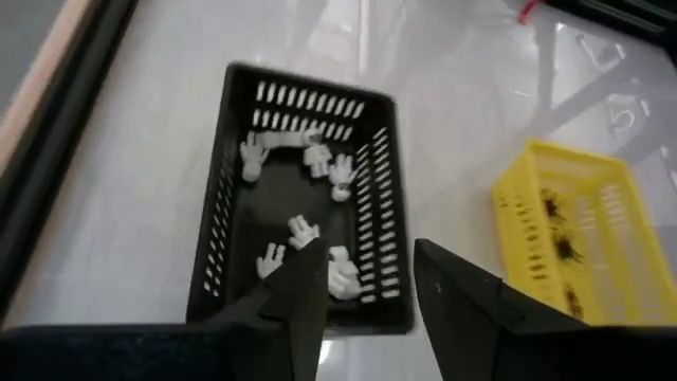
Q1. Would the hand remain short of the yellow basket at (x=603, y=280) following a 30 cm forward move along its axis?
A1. no

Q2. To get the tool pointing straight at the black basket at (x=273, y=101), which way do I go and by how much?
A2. 5.7 cm to the left and 3.5 cm up

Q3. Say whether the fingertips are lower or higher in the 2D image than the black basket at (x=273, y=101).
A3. lower

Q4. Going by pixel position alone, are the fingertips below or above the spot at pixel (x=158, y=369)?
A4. above

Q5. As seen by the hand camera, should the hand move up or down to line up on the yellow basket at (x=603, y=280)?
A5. down

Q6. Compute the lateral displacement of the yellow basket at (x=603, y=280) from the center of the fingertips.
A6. 21.2 cm to the right

